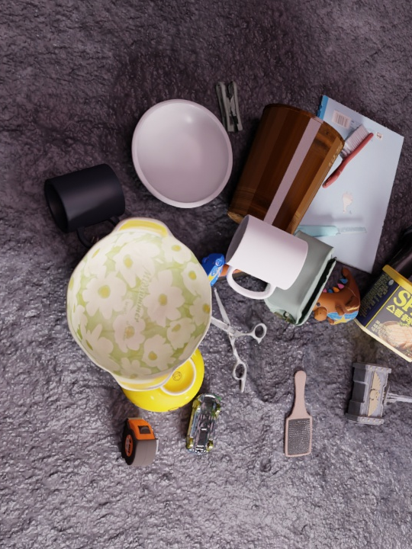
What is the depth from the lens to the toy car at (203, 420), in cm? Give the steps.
Edge pixels: (209, 393), (197, 453)
True size parallel to the image plane ≈ 8.9 cm
Size in pixels = √((209 − 197)² + (453 − 393)²) = 61 px
Focal length ≈ 700 px
Depth = focal length × true size / size in pixels = 700 × 8.9 / 61 = 102.1 cm
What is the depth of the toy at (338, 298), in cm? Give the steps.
Edge pixels: (343, 267), (343, 322)
True size parallel to the image plane ≈ 9.0 cm
Size in pixels = 322 − 267 = 55 px
Depth = focal length × true size / size in pixels = 700 × 9.0 / 55 = 114.5 cm
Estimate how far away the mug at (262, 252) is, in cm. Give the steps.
Edge pixels: (279, 228), (246, 297)
True size parallel to the image plane ≈ 10.6 cm
Size in pixels = √((279 − 246)² + (297 − 228)²) = 76 px
Depth = focal length × true size / size in pixels = 700 × 10.6 / 76 = 97.6 cm
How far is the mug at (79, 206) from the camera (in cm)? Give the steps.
Edge pixels: (64, 174), (88, 247)
True size parallel to the image plane ≈ 9.9 cm
Size in pixels = √((88 − 64)² + (247 − 174)²) = 77 px
Depth = focal length × true size / size in pixels = 700 × 9.9 / 77 = 90.0 cm
